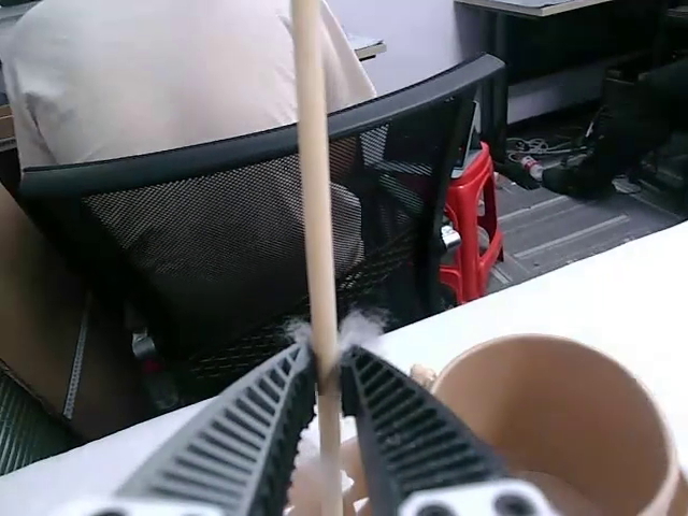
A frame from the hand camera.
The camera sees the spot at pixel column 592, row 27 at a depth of 157cm.
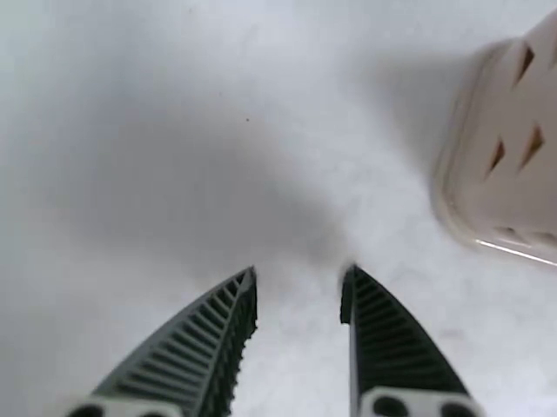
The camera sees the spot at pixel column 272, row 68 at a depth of 14cm.
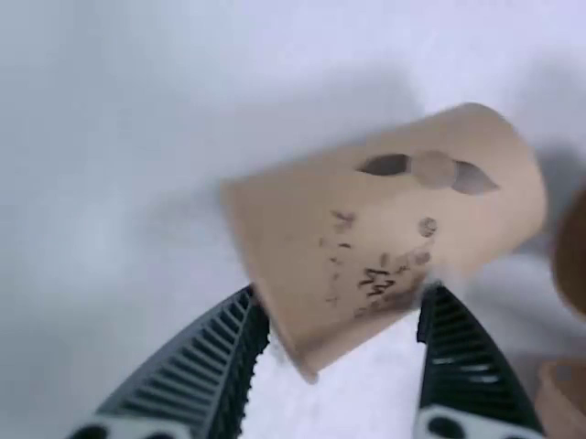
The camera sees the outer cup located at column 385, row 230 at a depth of 12cm.
